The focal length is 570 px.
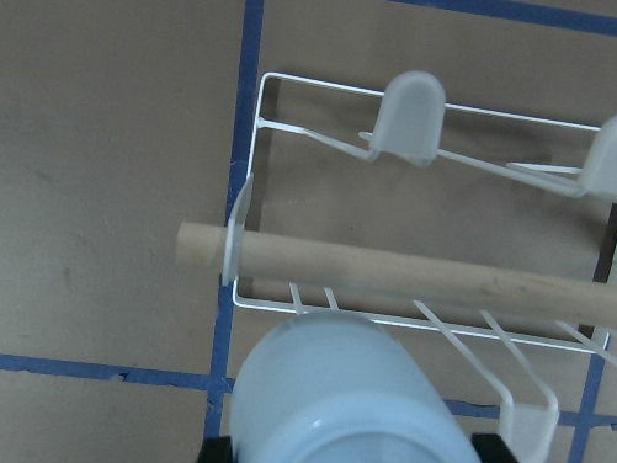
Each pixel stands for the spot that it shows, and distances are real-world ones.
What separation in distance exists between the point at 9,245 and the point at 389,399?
11.12 inches

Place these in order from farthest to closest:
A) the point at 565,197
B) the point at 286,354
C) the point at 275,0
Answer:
1. the point at 565,197
2. the point at 275,0
3. the point at 286,354

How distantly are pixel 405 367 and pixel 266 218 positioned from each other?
7.54 inches

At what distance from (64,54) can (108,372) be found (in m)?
0.187

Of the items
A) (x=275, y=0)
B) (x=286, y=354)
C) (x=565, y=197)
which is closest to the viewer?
(x=286, y=354)

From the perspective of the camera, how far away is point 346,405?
12.7 centimetres

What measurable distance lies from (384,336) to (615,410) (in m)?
0.271

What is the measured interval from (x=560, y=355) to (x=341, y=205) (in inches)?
6.74

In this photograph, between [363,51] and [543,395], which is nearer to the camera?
[363,51]

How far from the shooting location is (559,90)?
13.03 inches

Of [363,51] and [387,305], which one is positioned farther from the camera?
[387,305]

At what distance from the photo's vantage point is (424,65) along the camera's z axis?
1.068 feet

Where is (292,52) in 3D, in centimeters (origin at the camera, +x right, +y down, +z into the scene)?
(-0.9, -10.0, 32.2)

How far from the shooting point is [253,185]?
333 millimetres

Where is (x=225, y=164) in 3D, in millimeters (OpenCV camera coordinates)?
(-48, -39, 331)

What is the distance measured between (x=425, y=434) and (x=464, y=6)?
26.6cm

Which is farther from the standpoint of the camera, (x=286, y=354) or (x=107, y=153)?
(x=107, y=153)

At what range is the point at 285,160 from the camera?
33.1 cm

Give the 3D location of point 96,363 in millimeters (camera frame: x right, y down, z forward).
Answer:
(-130, 81, 347)

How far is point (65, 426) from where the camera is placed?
1.158ft

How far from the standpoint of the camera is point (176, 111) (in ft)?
1.066

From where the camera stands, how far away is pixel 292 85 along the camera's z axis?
324mm

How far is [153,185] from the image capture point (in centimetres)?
33.1
